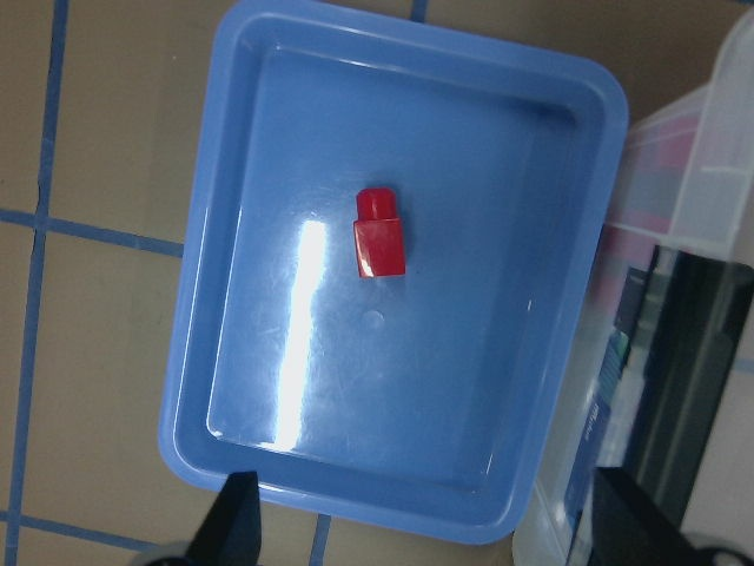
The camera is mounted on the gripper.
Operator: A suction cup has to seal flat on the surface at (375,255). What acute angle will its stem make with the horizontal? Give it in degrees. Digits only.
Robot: 81
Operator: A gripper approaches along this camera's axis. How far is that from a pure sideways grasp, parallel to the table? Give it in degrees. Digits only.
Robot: 80
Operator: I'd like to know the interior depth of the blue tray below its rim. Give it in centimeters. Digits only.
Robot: 3
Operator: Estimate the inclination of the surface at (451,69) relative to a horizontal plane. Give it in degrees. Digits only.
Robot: 69
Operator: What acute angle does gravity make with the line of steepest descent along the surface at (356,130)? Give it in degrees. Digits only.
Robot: 89
